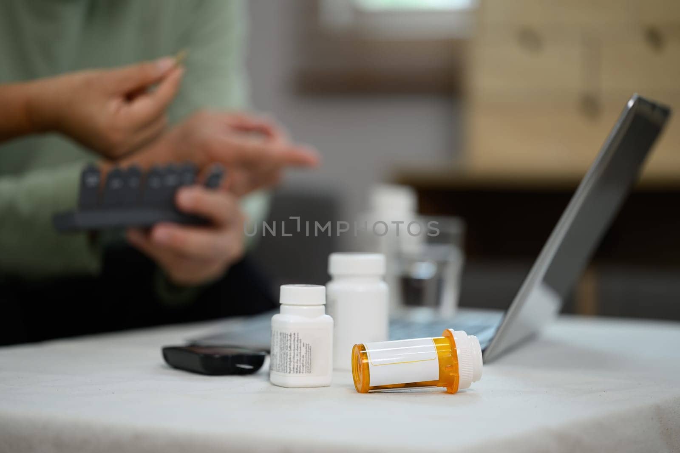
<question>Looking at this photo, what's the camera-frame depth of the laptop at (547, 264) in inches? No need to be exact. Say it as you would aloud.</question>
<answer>twenty-seven inches</answer>
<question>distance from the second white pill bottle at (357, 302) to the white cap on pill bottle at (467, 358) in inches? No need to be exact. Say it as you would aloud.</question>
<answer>four inches</answer>
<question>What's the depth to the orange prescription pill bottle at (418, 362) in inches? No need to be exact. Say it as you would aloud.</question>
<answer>twenty-four inches</answer>
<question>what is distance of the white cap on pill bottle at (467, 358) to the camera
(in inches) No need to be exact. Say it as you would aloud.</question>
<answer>twenty-four inches</answer>
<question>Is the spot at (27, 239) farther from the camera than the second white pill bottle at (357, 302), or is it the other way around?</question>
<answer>the spot at (27, 239)</answer>
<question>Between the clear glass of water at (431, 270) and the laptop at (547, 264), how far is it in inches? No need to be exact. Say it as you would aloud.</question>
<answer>thirteen inches</answer>
